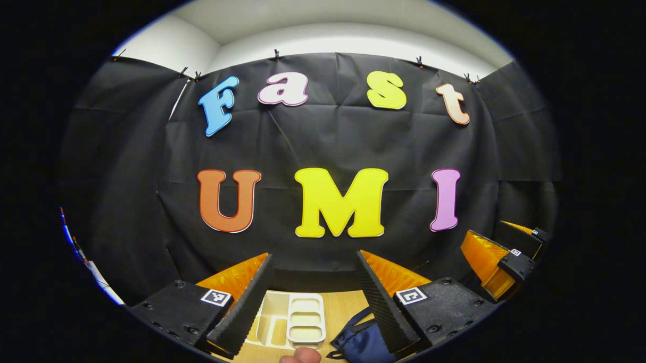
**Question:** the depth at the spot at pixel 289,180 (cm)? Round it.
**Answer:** 57 cm.

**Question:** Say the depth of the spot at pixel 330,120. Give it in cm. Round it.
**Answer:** Maybe 57 cm.

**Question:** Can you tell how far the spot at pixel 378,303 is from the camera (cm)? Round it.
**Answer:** Looks like 7 cm.

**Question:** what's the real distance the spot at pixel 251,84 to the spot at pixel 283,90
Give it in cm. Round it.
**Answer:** It comes to 17 cm.

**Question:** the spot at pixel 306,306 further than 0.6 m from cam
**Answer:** No

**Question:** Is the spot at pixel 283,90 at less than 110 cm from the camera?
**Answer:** Yes

